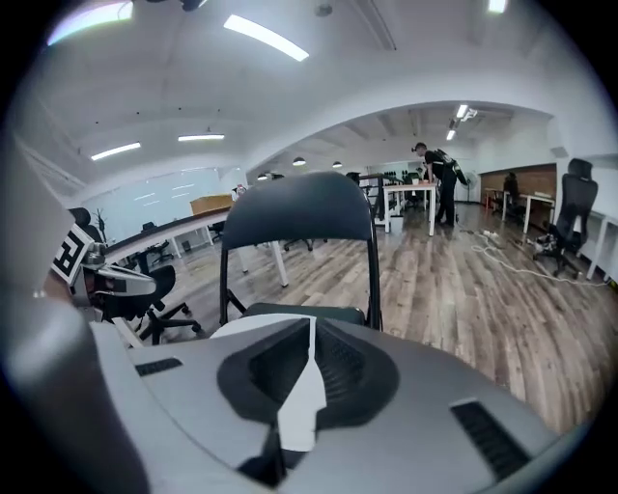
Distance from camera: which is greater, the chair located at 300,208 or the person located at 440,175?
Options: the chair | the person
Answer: the person
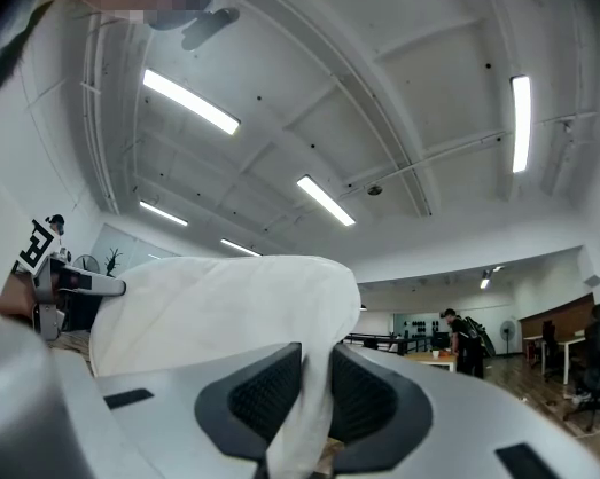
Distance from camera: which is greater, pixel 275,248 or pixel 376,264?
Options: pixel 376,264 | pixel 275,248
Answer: pixel 275,248
